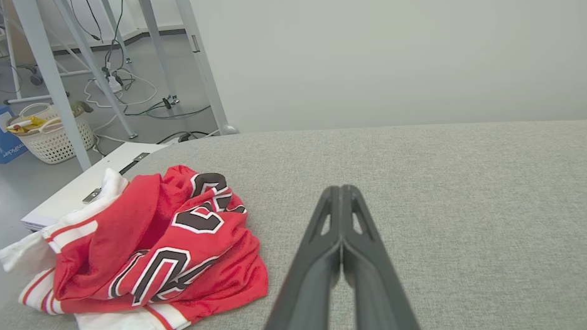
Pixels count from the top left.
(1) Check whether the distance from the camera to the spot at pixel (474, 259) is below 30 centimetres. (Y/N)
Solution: Y
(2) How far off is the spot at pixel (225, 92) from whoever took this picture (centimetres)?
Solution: 73.2
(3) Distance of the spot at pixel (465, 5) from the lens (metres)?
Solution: 0.518
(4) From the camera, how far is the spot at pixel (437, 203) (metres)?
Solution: 0.289
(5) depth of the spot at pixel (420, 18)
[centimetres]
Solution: 54.8
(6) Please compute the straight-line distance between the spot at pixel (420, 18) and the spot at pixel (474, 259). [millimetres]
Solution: 478
